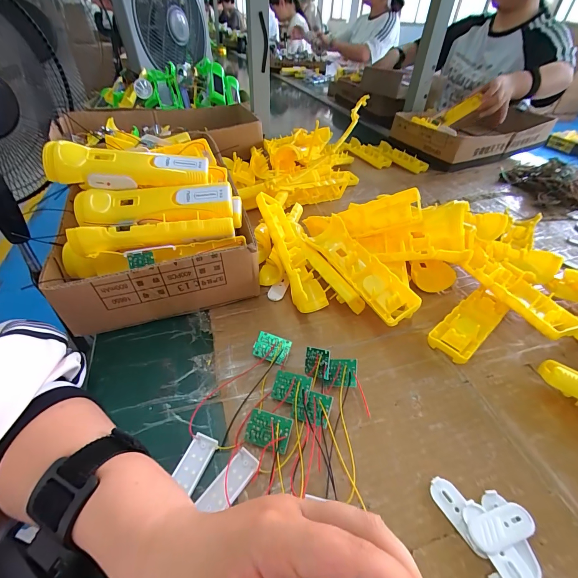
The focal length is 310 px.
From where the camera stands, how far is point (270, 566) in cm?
12.1

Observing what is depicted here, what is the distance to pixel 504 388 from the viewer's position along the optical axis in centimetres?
29.5

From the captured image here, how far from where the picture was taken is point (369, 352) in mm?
322

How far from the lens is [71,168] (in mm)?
316

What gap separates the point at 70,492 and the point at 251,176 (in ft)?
1.654

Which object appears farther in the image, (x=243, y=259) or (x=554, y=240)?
(x=554, y=240)

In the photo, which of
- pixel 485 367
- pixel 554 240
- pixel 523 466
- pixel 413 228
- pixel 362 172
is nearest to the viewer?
pixel 523 466

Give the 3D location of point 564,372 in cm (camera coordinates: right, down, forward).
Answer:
(23.7, 7.2, 26.3)

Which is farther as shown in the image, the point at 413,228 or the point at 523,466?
the point at 413,228

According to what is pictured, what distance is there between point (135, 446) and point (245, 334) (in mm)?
157

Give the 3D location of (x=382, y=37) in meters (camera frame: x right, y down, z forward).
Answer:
(0.555, -1.485, 1.813)

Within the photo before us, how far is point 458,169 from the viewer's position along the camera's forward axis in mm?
720

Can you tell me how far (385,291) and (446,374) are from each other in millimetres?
101

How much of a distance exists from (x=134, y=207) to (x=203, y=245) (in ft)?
0.263

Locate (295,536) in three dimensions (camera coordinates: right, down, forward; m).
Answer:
(0.003, 0.100, 0.124)

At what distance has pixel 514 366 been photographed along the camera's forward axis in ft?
1.030

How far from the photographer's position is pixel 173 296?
1.090 feet

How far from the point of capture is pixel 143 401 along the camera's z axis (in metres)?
0.282

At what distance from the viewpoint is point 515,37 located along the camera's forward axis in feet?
3.233

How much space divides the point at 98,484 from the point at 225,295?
21.3cm

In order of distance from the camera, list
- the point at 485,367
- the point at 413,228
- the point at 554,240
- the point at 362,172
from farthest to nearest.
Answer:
the point at 362,172, the point at 554,240, the point at 413,228, the point at 485,367

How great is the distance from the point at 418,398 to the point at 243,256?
22.0cm

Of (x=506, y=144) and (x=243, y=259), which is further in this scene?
(x=506, y=144)
